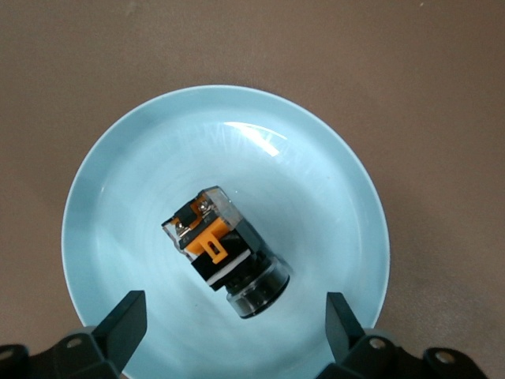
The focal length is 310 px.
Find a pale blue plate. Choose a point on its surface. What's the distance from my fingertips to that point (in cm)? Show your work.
Where the fingertips would meet: pixel (235, 308), depth ≈ 16.4 cm
Pale blue plate: pixel (292, 175), depth ≈ 17.6 cm
Ahead = object depth - fingertip depth = 17.6 - 16.4 = 1.2 cm
Right of the fingertips ≈ 3.2 cm
Down from the fingertips ≈ -7.2 cm
Total distance = √(ahead² + right² + down²) = √(1.2² + 3.2² + (-7.2)²) = 8.0 cm
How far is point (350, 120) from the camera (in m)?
0.173
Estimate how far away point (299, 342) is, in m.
0.182
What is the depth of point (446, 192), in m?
0.170
